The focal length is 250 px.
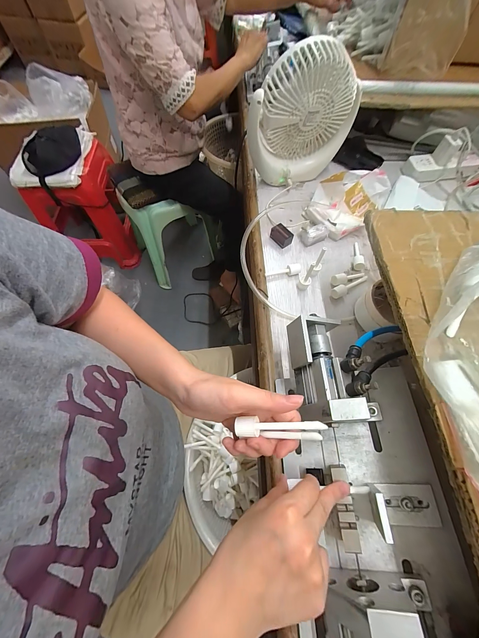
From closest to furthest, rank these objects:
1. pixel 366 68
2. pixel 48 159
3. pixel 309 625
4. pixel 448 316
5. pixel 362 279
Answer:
pixel 448 316, pixel 309 625, pixel 362 279, pixel 366 68, pixel 48 159

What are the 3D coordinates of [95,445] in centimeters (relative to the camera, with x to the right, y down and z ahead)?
(-11.2, 9.8, 19.7)

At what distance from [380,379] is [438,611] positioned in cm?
20.9

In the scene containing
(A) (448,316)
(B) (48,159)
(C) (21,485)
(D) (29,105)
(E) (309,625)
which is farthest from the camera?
(D) (29,105)

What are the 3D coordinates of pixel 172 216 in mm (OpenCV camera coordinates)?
(-250, -383, 949)

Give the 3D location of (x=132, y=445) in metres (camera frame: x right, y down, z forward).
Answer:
(-0.097, 0.114, 0.230)

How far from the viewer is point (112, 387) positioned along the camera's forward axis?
22.6 cm

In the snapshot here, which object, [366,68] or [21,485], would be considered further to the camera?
[366,68]

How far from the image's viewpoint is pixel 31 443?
16.7 centimetres

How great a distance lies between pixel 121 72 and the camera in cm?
62.1

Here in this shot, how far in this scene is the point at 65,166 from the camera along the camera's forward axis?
933 mm

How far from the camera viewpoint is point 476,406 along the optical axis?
0.200 metres

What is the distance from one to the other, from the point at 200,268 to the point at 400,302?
111.8cm

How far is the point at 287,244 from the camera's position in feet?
1.583

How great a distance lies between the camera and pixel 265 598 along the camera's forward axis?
17.6 cm

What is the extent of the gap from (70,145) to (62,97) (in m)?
0.317

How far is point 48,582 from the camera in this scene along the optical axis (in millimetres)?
154

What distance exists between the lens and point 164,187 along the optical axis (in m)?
0.855

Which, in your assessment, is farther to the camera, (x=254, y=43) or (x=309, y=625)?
(x=254, y=43)

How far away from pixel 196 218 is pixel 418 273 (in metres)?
1.374

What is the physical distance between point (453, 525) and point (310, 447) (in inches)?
5.64

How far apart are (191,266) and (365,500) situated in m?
1.253
